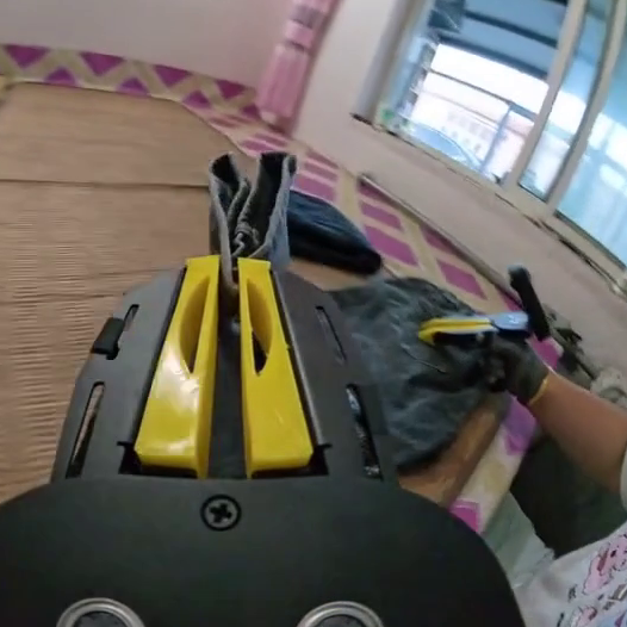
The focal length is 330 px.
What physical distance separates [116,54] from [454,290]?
207.0 centimetres

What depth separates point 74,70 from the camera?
3.900 ft

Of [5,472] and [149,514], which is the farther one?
[5,472]

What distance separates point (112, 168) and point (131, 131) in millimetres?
404

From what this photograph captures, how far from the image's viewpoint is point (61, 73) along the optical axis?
45.22 inches

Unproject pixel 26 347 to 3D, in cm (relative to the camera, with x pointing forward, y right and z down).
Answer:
(30.0, -33.0, 5.5)

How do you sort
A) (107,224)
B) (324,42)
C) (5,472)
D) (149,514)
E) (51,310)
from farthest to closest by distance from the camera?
1. (324,42)
2. (107,224)
3. (51,310)
4. (5,472)
5. (149,514)

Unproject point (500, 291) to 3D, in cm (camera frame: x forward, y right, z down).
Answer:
(132.7, 78.6, -6.5)

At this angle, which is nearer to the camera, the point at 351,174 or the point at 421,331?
the point at 421,331

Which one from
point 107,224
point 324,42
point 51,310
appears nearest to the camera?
point 51,310

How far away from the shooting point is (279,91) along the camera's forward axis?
1.818 meters

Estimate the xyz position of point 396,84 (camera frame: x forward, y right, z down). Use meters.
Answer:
(1.673, 0.558, -1.296)

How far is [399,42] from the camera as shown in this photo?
1536 millimetres

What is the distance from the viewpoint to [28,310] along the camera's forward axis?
0.329 m

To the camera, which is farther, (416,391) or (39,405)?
(416,391)

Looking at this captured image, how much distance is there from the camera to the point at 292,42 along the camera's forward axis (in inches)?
64.67

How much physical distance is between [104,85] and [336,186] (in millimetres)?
1483

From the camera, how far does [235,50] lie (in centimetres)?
169.5

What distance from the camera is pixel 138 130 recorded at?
39.61 inches

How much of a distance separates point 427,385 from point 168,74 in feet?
7.017

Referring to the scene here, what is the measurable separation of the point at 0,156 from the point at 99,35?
4.445 feet

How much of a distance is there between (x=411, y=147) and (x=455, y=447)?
1.485 meters

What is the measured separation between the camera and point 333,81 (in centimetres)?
172.6
